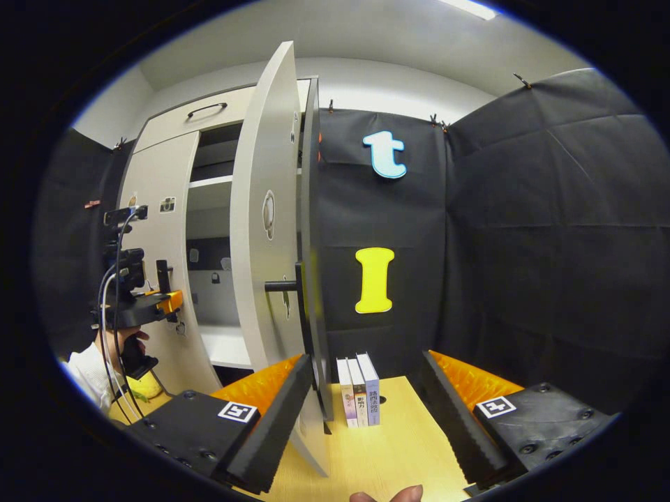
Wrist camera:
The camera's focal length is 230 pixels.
Q1. The spot at 417,337: more than 200 centimetres from the lens or not? Answer in JSON.
A1. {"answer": false}

Q2. The spot at 506,335 vs the spot at 181,282: how much deeper into the scene is the first? I need it in cm. Roughly is fine. Answer in JSON.
A2. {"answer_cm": 19}

Q3. How much farther into the scene does the spot at 449,127 lie than the spot at 486,241? I need it in cm. Roughly is fine. Answer in JSON.
A3. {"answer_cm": 16}

Q4. What's the 3D distance the spot at 449,127 to the spot at 486,241? I need it in cm. Roughly is fine. Answer in JSON.
A4. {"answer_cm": 69}

